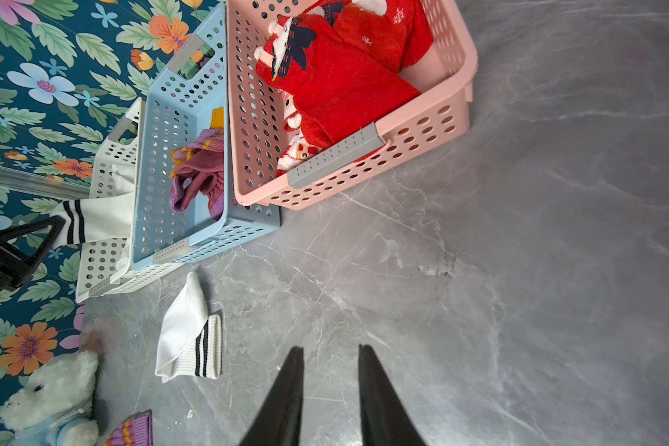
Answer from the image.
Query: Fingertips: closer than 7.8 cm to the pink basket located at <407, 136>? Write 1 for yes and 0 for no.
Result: 0
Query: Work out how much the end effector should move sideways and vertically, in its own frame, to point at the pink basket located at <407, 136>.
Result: right: 6.4 cm / up: 5.2 cm
